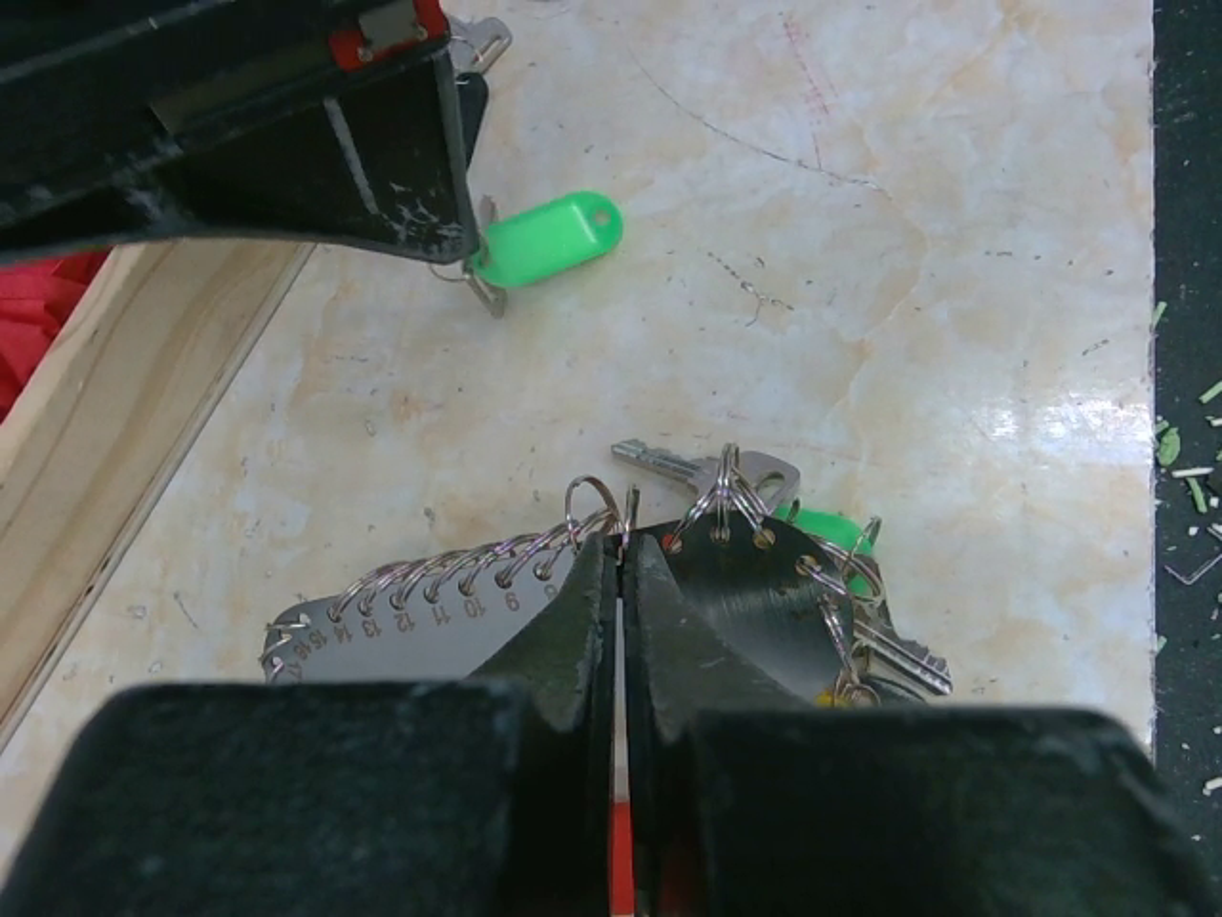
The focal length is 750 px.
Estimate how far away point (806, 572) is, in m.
0.138
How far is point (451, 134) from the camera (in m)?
0.164
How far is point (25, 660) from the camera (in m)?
0.272
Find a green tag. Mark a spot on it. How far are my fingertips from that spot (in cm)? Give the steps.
Where the fingertips would meet: pixel (625, 555), depth ≈ 14.9 cm
Green tag: pixel (575, 228), depth ≈ 21.6 cm
Forward = object depth − fingertip depth = 21.6 − 14.9 = 6.7 cm
Right of the fingertips ≈ -1.4 cm
Down from the fingertips ≈ -8.6 cm
Distance = √(forward² + right² + down²) = √(6.7² + (-1.4)² + (-8.6)²) = 11.0 cm
